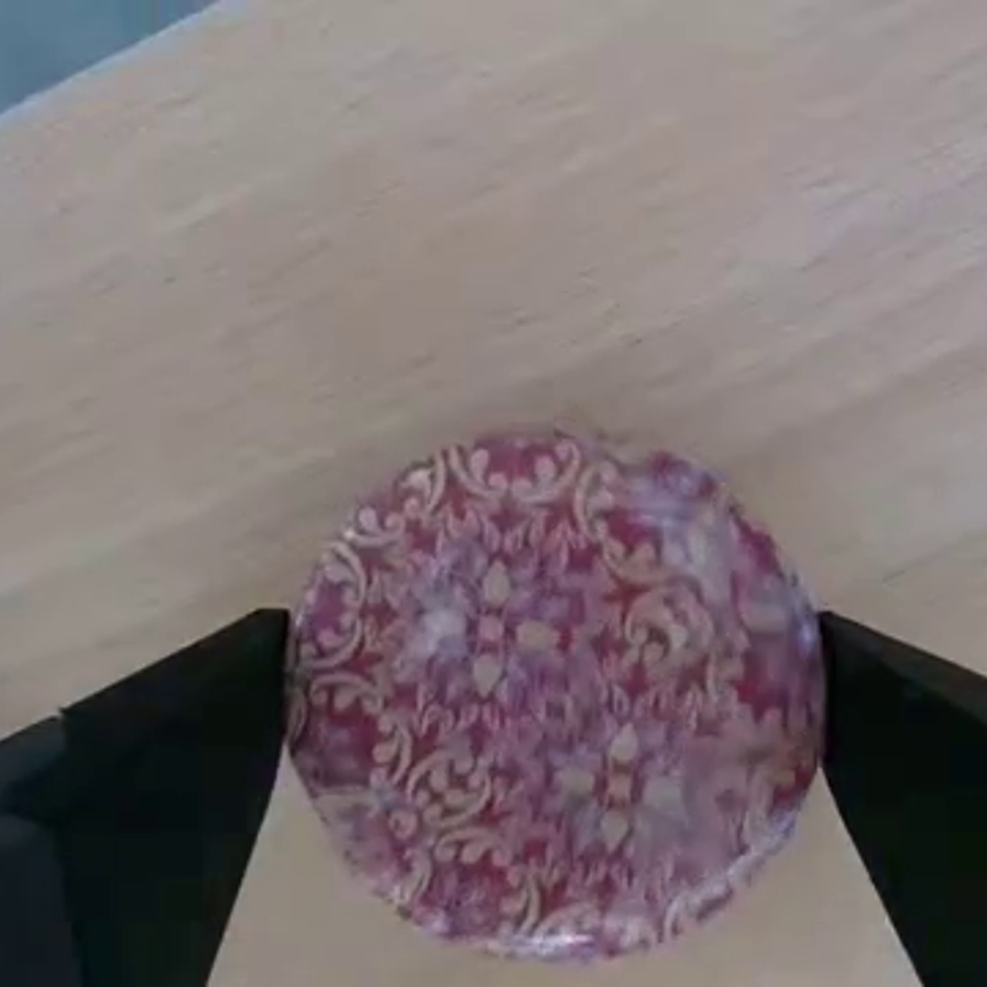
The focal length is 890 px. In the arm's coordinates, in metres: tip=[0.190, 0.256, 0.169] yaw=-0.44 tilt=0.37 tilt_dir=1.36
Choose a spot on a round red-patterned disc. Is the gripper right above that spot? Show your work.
Round red-patterned disc: pixel (560, 675)
Where the gripper would land: (555, 655)
Gap right in the picture ≈ 0.001 m
Gap up in the picture ≈ 0.003 m
Picture right, in the arm's axes = (cos(yaw), sin(yaw)) = (cos(-0.44), sin(-0.44)) = (0.905, -0.426)
Picture up, in the arm's axes = (-sin(yaw), cos(yaw)) = (0.426, 0.905)
Move = gap right * picture right + gap up * picture up = 0.001 * (0.905, -0.426) + 0.003 * (0.426, 0.905) = (0.002, 0.002) m
New position = tip + move = (0.190, 0.256) + (0.002, 0.002) = (0.192, 0.258) m
Length of the move = sqrt(0.002^2 + 0.002^2) = 0.003 m
Lined up (within 0.02 m)? 0.003 < 0.02, so yes
